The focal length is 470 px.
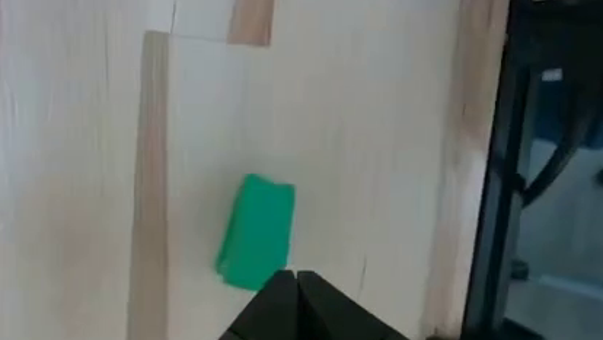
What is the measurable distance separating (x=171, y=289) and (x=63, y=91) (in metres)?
0.076

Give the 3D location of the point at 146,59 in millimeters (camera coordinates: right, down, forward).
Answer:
(-51, -37, 155)

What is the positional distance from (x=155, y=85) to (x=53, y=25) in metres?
0.036

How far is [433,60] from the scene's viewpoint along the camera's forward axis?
0.193m

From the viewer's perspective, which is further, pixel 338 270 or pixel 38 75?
pixel 338 270

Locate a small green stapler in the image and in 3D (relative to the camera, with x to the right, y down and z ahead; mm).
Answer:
(258,234), at (-15, 22, 160)

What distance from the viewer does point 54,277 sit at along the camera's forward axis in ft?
0.489

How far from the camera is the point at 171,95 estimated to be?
0.520 ft

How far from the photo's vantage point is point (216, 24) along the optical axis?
162 mm

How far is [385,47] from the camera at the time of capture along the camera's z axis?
0.185m

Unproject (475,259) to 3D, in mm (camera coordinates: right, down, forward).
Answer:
(75, 39, 210)

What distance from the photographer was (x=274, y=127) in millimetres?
173

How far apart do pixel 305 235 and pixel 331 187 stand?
0.068ft

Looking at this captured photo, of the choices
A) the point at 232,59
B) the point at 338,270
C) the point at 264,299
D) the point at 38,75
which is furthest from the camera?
the point at 338,270

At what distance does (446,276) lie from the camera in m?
0.205

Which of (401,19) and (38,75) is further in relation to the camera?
(401,19)

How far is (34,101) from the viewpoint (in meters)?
0.144

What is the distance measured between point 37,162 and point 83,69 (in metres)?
0.034
